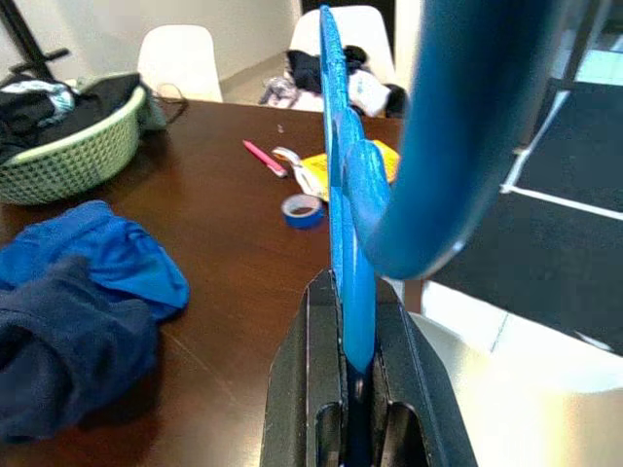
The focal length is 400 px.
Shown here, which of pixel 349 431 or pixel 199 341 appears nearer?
pixel 349 431

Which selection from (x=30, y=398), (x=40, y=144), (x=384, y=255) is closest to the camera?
(x=384, y=255)

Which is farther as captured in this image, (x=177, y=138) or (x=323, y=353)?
(x=177, y=138)

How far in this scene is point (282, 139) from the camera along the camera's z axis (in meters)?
0.654

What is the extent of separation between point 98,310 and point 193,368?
0.288 ft

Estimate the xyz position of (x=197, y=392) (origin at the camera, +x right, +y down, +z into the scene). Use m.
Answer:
(-0.089, 0.127, 0.300)

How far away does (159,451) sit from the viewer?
266 mm

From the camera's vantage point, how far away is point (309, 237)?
0.429 m

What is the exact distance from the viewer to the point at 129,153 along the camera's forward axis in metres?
0.638

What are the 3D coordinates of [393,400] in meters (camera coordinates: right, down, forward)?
(0.013, 0.028, 0.063)

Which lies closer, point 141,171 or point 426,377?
point 426,377

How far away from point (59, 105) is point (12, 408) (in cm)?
46.5

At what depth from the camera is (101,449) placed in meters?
0.268

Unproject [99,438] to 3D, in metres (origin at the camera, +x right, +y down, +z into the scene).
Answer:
(-0.151, 0.149, 0.274)

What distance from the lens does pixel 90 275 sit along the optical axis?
352 mm

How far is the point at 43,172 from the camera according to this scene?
50.3 cm

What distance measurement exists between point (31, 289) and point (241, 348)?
16.1cm

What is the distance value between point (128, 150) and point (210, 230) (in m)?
0.269

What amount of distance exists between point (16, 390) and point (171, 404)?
3.88 inches

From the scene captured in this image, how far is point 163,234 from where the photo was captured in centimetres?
47.5

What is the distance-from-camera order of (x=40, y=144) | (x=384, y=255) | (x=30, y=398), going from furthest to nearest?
(x=40, y=144)
(x=30, y=398)
(x=384, y=255)

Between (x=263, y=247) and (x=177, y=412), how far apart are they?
0.616 ft

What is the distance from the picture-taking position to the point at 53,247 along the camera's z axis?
15.19 inches
